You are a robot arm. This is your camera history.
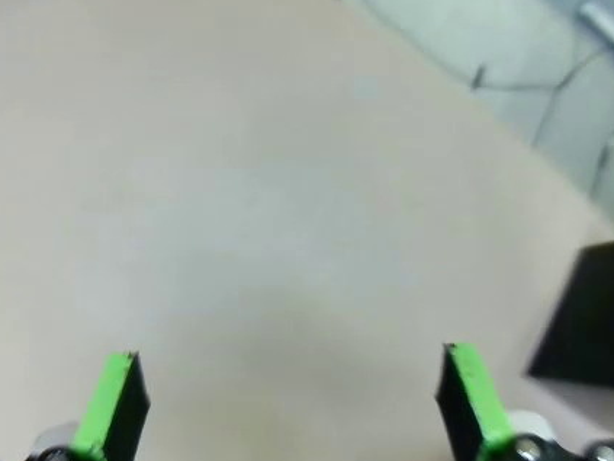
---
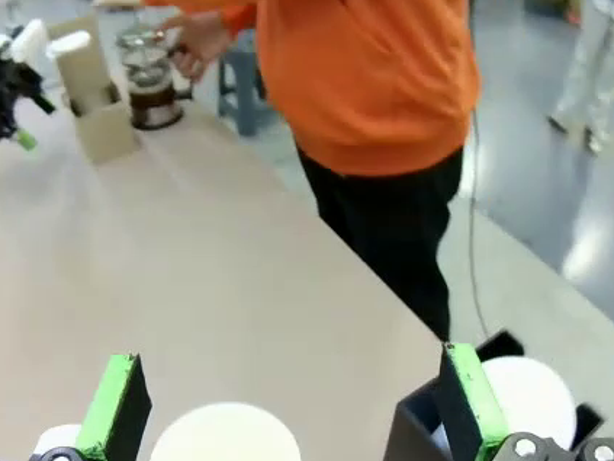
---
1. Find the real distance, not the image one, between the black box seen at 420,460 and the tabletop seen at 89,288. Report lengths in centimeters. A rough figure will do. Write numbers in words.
forty-five centimetres
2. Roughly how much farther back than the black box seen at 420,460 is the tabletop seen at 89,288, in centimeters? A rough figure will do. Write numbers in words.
twenty-eight centimetres
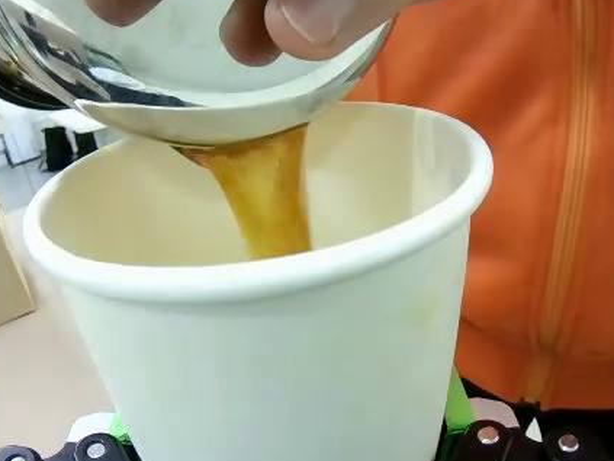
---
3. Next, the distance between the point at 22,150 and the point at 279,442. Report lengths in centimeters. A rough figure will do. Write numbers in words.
six hundred fourteen centimetres
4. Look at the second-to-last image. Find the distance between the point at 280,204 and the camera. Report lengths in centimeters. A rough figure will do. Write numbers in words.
seventy-two centimetres
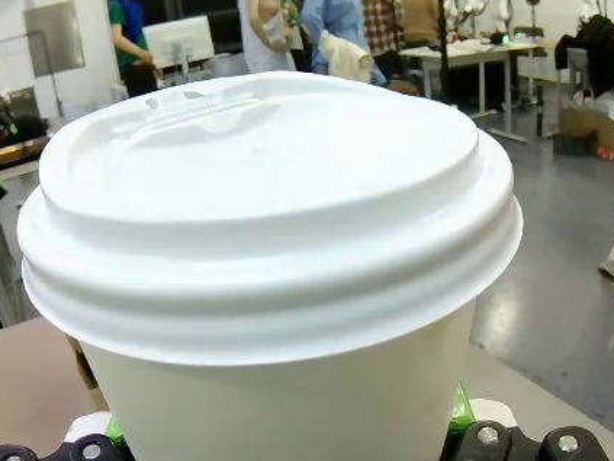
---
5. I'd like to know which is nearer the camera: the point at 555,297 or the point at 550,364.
the point at 550,364
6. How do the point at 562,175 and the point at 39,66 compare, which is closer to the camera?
the point at 562,175
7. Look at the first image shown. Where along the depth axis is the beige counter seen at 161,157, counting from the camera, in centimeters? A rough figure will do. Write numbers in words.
thirty-three centimetres
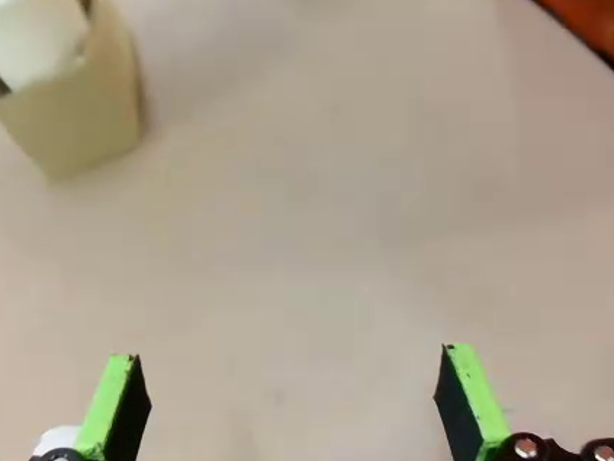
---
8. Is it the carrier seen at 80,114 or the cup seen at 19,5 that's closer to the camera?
the cup
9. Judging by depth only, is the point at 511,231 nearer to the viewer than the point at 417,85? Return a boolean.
true
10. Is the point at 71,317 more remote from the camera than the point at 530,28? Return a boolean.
false
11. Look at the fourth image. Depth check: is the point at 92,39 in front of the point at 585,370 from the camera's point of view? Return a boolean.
false
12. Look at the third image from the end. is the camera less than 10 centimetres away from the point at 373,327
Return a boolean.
true
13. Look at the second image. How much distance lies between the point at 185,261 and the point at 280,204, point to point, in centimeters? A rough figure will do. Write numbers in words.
sixteen centimetres
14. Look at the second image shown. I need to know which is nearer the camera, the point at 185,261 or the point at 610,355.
the point at 185,261
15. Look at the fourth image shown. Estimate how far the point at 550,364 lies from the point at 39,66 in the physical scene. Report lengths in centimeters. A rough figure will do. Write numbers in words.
six hundred centimetres
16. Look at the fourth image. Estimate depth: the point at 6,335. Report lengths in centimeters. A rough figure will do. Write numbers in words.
eighty centimetres
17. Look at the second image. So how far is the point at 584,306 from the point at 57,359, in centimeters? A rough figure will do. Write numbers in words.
one hundred seventy-one centimetres
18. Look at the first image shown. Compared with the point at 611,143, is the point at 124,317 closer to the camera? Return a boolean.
true
